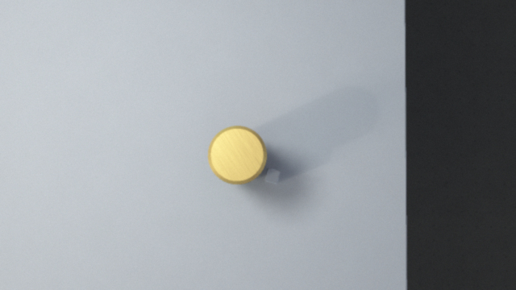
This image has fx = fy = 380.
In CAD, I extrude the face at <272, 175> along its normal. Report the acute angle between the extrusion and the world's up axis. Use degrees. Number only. 0
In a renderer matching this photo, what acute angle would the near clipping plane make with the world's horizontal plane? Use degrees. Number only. 5
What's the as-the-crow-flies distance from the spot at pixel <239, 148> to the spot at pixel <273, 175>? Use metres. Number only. 0.08
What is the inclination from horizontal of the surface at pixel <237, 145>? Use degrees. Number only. 0
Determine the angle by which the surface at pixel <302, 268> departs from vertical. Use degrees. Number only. 90
